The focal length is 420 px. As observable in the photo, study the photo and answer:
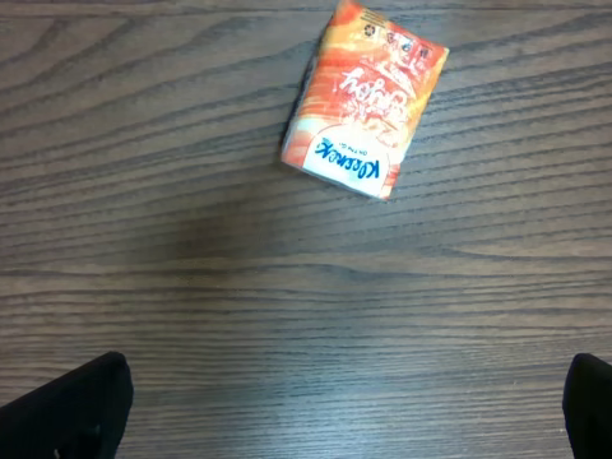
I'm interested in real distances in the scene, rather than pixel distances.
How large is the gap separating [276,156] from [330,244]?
2.12 inches

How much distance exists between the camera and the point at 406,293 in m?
0.225

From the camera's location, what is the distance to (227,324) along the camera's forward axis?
0.751 ft

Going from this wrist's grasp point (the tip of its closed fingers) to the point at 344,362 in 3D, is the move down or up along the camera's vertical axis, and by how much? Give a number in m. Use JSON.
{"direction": "down", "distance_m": 0.041}

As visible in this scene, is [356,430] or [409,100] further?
[356,430]

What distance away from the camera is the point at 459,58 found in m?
0.205

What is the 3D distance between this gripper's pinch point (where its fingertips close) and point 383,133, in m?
0.118

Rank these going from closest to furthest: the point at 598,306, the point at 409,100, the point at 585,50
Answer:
the point at 409,100, the point at 585,50, the point at 598,306

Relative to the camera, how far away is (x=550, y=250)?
8.65 inches

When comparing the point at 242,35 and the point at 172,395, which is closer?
the point at 242,35

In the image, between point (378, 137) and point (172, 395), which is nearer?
point (378, 137)

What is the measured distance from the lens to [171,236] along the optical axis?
22.1 centimetres

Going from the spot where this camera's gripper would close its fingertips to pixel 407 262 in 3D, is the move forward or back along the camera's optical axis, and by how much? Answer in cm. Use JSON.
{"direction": "forward", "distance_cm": 12.7}

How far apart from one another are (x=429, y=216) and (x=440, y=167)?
0.026 meters

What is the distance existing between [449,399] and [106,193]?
22.0 cm

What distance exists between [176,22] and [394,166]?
12.7cm

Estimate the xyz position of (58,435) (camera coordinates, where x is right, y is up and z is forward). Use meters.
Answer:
(-0.044, -0.036, 0.076)

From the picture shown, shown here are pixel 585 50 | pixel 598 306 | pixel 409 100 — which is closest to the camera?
pixel 409 100

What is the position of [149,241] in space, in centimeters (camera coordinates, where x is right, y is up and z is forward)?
(-8.1, -0.6, 22.2)

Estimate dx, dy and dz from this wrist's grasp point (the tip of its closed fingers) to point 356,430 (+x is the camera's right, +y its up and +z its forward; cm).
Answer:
(2.2, -8.3, 14.3)

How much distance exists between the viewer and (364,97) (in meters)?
0.178

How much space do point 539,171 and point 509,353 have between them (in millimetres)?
105

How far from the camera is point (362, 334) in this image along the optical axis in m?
0.229

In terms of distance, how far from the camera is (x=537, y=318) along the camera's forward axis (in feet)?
0.742

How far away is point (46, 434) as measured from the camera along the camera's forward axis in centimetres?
7.3

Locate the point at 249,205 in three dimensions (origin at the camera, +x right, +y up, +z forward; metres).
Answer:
(-0.029, 0.012, 0.219)

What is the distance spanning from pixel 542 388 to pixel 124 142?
0.269 m
